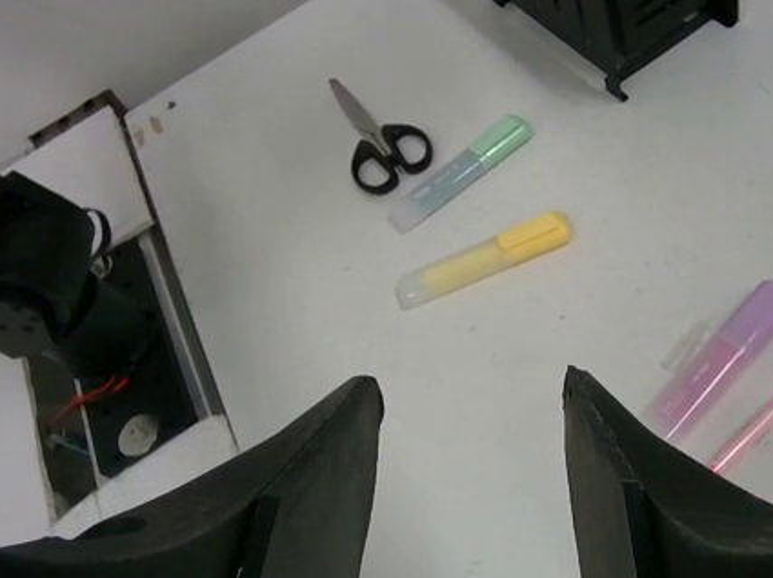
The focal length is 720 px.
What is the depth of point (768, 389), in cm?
38.1
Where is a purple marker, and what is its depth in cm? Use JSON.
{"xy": [708, 373], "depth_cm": 38.2}
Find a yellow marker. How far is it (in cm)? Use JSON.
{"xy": [542, 235], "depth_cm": 45.8}
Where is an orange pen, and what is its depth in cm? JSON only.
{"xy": [770, 417], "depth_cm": 36.9}
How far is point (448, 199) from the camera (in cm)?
51.2
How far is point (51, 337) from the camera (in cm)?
44.0
